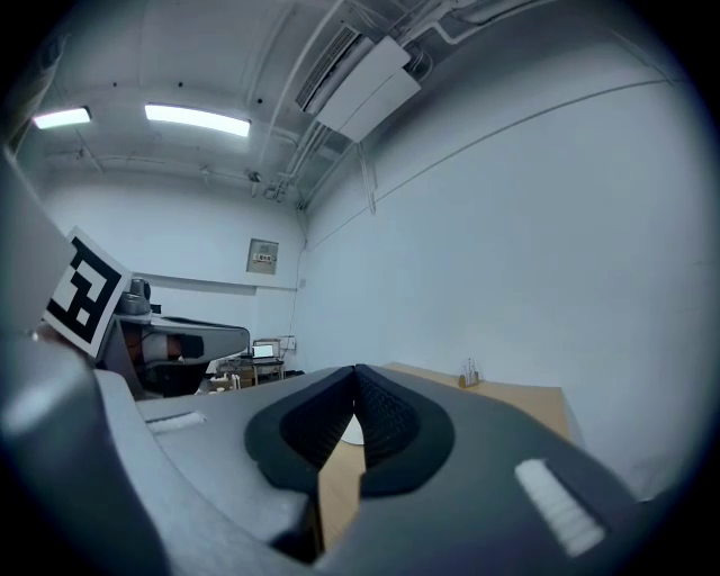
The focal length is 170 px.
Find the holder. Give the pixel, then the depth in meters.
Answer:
(469, 370), 0.658 meters

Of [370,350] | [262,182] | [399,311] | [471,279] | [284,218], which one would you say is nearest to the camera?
[471,279]

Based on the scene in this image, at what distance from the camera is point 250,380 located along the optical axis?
1.66 metres

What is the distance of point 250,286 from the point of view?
2081 millimetres

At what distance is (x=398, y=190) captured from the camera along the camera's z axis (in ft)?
3.84

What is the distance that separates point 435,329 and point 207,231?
106.50 inches

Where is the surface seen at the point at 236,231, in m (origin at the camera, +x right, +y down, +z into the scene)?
(-1.648, -0.722, 1.954)

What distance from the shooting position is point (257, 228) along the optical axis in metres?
2.12

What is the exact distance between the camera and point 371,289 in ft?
4.33

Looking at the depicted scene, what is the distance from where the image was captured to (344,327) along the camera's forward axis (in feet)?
5.09

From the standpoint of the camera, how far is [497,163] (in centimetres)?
63.5

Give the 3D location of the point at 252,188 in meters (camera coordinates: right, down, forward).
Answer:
(-1.463, -1.322, 1.934)

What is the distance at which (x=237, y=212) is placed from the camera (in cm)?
196.3

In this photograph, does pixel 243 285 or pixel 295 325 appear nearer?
pixel 243 285

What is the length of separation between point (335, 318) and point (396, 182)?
134.1 cm

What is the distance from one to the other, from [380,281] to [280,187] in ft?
6.51

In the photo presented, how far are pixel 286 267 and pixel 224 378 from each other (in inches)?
64.63

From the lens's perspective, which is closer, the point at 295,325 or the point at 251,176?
the point at 251,176
